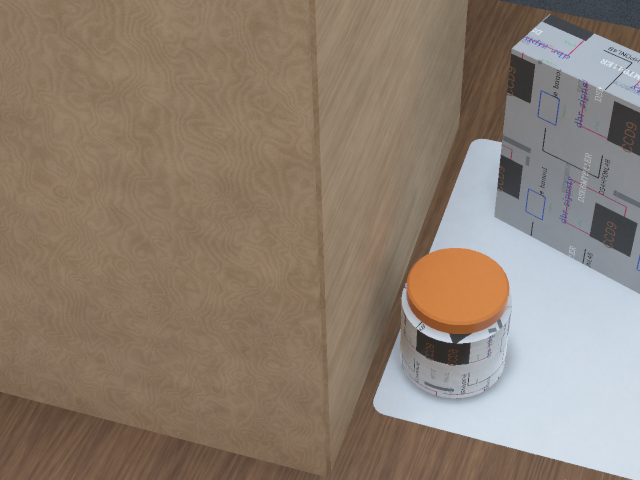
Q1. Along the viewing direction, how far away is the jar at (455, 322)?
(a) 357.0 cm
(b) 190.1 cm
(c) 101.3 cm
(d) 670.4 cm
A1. c

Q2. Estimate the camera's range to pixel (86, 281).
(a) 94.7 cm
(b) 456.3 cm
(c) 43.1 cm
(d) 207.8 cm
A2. a

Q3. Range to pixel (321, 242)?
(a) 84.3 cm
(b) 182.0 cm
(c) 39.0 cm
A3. a

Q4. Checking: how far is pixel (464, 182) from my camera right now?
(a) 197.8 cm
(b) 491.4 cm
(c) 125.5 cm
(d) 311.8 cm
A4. c

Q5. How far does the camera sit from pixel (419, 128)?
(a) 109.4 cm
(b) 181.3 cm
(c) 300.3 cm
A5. a

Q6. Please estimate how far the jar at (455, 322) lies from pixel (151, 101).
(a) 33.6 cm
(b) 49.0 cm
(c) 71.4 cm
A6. a

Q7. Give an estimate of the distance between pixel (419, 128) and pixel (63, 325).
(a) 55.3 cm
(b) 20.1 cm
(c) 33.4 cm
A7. c

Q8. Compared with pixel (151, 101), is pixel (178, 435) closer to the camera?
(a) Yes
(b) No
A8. b

